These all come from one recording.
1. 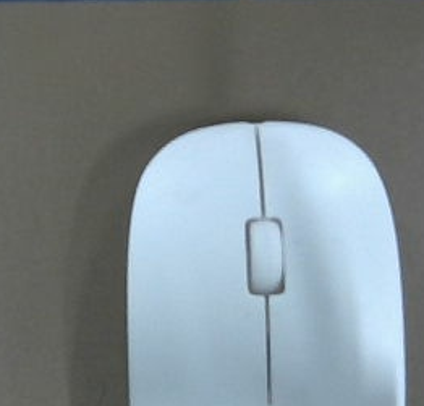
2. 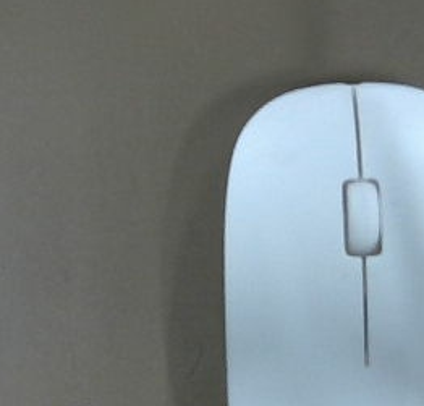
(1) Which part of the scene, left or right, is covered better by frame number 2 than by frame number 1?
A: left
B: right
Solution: A
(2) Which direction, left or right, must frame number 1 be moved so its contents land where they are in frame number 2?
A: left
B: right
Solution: B
